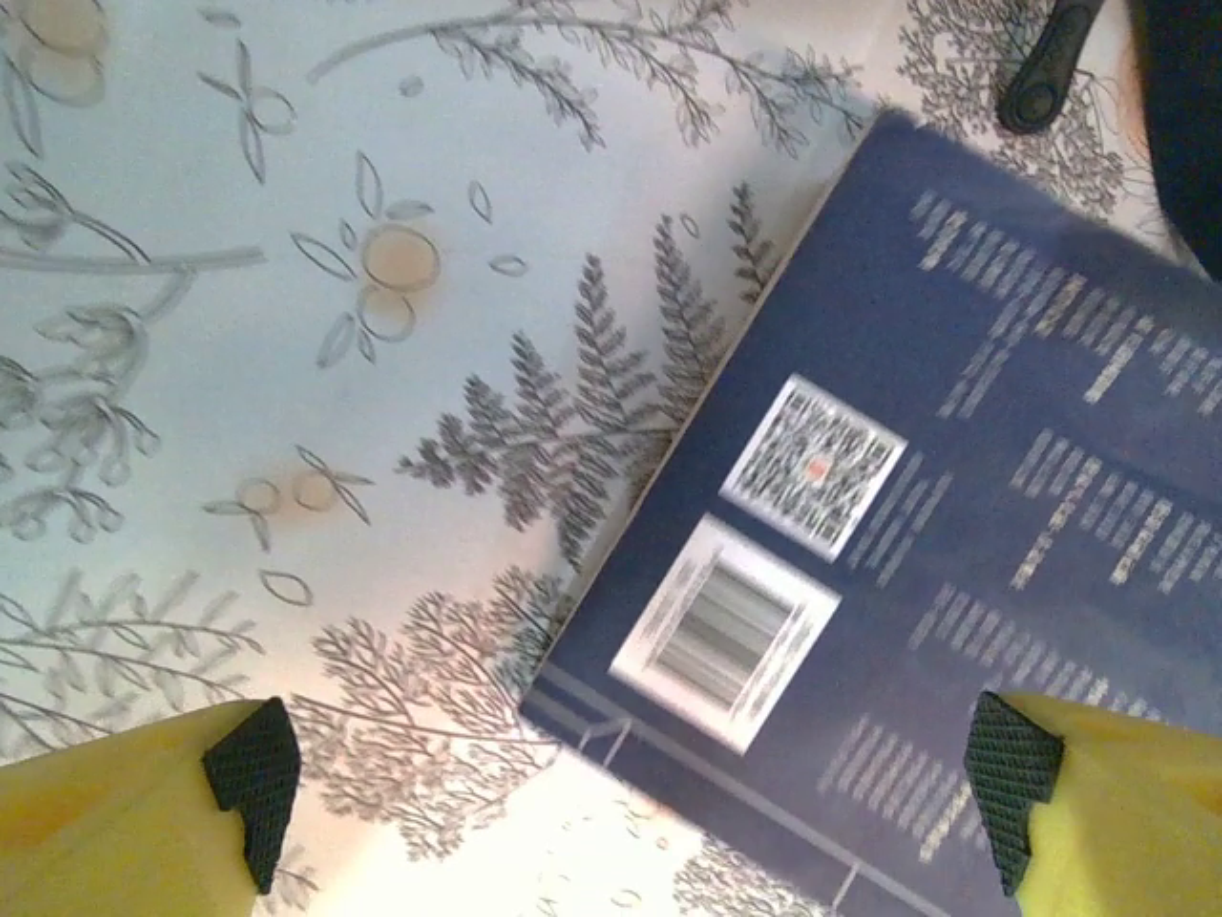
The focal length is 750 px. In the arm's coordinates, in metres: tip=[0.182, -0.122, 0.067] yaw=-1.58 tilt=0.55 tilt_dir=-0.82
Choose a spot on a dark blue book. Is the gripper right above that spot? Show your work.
Dark blue book: pixel (917, 478)
Where the gripper would land: (513, 616)
Error right in the image ≈ 0.064 m
Error up in the image ≈ 0.027 m
Image right, in the arm's axes = (cos(yaw), sin(yaw)) = (cos(-1.58), sin(-1.58)) = (-0.009, -1.000)
Image up, in the arm's axes = (-sin(yaw), cos(yaw)) = (1.000, -0.009)
Move = error right × image right + error up × image up = 0.064 × (-0.009, -1.000) + 0.027 × (1.000, -0.009) = (0.026, -0.064) m
New position = tip + move = (0.182, -0.122) + (0.026, -0.064) = (0.208, -0.186) m
Length of the move = √(0.026² + (-0.064)²) = 0.069 m
Lined up (within 0.02 m)? 0.069 ≥ 0.02, so no
